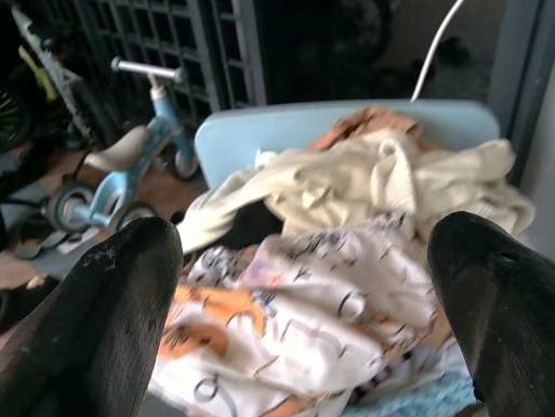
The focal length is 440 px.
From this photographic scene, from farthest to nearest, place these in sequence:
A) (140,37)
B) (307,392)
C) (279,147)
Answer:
(140,37) > (279,147) > (307,392)

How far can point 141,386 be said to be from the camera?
7.8cm

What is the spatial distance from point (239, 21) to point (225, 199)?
81.3 cm

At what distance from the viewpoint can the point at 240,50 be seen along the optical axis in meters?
1.124

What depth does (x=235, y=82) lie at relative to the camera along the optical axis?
1.193 metres

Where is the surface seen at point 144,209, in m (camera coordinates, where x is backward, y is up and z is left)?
(-1.140, -0.002, 0.351)

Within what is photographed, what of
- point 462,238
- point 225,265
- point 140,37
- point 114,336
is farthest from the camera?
point 140,37

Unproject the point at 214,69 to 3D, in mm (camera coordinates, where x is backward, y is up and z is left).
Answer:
(-1187, 381, 172)

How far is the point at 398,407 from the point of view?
0.902 feet

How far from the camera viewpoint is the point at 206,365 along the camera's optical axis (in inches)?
10.50

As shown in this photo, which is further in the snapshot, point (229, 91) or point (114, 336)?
point (229, 91)

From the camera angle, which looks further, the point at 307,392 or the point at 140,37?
the point at 140,37

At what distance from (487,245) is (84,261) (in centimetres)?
7.3

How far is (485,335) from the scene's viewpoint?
0.077 metres

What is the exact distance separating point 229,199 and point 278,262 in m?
0.121

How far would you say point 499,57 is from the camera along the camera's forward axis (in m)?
0.687

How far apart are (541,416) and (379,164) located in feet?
0.998

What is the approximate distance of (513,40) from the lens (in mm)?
662

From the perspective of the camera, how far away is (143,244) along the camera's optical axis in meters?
0.082

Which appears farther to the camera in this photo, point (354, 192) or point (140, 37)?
point (140, 37)

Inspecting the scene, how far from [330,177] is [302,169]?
0.93 inches

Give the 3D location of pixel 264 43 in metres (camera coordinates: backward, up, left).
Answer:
(-1.062, 0.405, 0.031)

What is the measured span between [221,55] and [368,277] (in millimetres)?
1028
